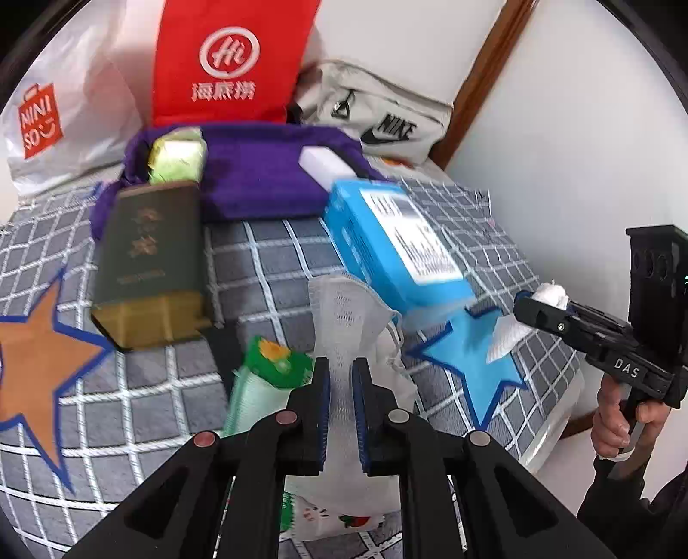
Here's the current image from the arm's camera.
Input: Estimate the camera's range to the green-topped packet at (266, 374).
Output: 16.8 centimetres
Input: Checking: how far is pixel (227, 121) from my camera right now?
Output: 31.7 centimetres
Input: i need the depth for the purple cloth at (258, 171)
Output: 30.7 centimetres
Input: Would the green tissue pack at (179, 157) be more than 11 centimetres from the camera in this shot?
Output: Yep
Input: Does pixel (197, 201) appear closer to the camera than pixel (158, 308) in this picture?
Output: Nope
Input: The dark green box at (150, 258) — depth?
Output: 12.7 centimetres
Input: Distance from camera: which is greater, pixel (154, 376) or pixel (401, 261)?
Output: Pixel (401, 261)
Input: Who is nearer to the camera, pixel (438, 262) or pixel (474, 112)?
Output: Pixel (438, 262)
